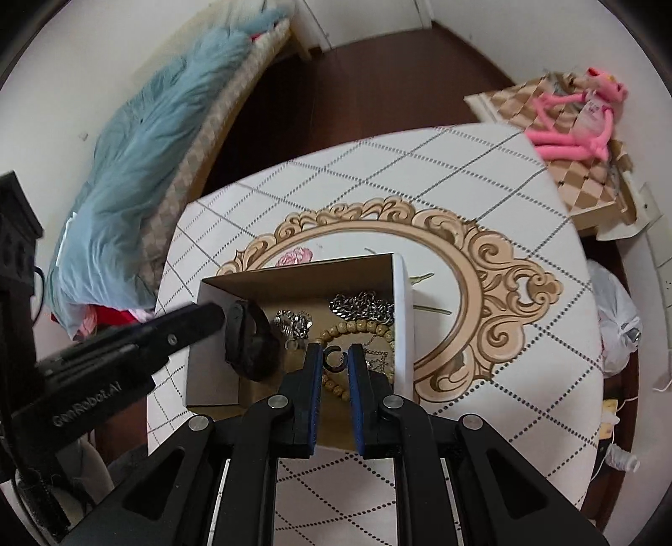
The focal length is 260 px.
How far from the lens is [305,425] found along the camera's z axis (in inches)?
2.75

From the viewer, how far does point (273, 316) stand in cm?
25.4

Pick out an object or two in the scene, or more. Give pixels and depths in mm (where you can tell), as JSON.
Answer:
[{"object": "silver chain", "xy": [363, 304]}, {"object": "bed", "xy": [142, 159], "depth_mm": 424}, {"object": "small dark C-shaped ring", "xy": [334, 360]}, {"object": "bench", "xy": [579, 187]}, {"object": "bead bracelet", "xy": [357, 328]}, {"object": "pink plush toy", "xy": [576, 122]}]

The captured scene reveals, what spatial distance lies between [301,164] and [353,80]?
4.210 ft

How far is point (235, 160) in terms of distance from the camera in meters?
1.227

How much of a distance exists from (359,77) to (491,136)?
135.4 cm

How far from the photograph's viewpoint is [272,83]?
1.515 meters

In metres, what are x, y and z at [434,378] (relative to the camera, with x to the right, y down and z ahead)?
(0.078, 0.072, 0.182)

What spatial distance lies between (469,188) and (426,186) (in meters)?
0.045

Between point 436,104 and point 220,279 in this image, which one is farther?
point 436,104

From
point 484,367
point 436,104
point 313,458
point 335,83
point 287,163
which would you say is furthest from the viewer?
point 335,83

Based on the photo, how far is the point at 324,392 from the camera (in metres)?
0.210

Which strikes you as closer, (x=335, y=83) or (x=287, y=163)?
(x=287, y=163)

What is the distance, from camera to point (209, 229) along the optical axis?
355mm

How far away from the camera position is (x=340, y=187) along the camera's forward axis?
0.279m

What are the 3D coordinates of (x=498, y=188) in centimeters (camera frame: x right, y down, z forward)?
(16.3, -9.6, 20.6)

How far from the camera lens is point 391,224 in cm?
24.0

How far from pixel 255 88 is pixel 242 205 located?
2.040 m
